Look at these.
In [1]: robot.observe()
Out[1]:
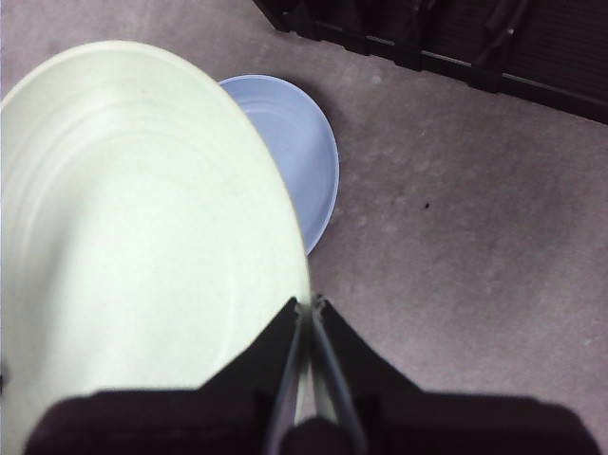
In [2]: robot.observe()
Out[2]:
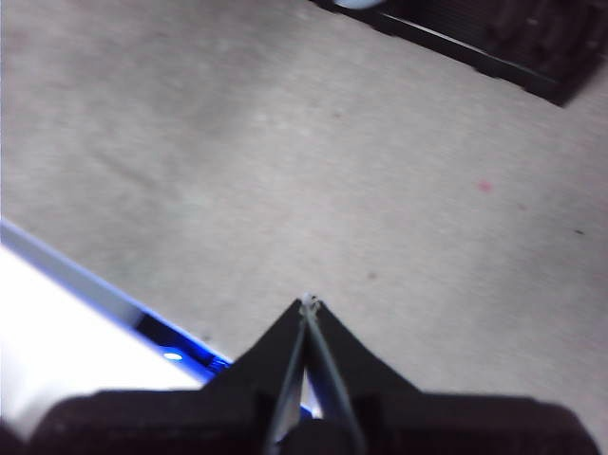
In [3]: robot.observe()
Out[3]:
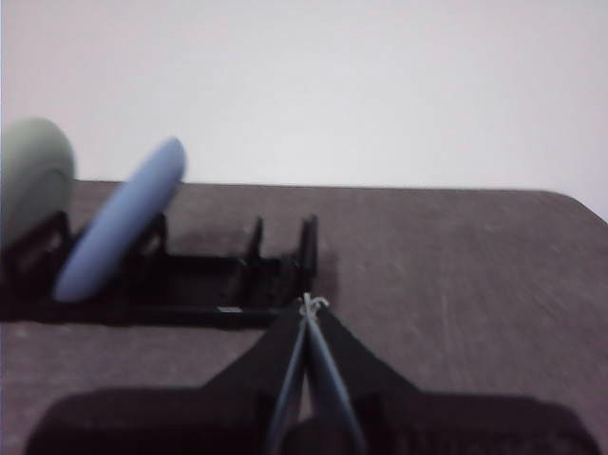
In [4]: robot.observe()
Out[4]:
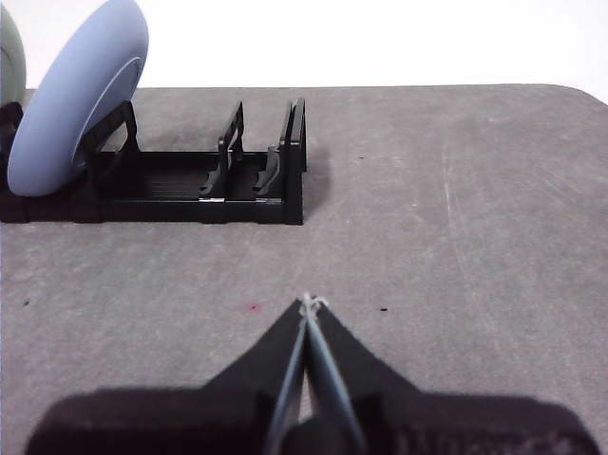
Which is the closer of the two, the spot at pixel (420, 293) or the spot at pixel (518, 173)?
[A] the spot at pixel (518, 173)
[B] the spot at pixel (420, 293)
[B] the spot at pixel (420, 293)
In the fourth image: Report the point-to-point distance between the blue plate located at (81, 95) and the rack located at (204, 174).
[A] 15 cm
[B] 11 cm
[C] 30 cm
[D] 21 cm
[A] 15 cm
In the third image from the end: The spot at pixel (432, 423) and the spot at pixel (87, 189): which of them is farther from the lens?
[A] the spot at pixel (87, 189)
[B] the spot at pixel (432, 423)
[A] the spot at pixel (87, 189)
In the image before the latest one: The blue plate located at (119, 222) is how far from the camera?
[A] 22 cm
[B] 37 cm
[B] 37 cm
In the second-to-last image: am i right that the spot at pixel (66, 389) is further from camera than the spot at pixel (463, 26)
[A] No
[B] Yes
[A] No
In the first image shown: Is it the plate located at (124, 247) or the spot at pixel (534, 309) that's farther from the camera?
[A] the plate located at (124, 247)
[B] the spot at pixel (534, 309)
[B] the spot at pixel (534, 309)
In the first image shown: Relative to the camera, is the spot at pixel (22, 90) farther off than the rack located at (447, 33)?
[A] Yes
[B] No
[B] No
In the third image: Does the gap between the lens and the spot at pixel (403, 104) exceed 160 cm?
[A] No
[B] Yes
[A] No
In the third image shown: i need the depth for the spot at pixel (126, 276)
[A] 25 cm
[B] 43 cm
[B] 43 cm
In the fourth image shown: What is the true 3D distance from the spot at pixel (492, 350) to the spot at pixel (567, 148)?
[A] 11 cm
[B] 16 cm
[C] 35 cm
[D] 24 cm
[C] 35 cm
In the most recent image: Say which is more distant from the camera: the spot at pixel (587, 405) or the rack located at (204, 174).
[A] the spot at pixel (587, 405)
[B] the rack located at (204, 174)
[B] the rack located at (204, 174)
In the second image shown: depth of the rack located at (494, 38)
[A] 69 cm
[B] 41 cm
[B] 41 cm
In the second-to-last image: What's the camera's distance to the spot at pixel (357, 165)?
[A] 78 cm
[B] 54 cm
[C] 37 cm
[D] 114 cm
[A] 78 cm
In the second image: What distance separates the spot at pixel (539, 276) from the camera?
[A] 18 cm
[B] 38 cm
[B] 38 cm
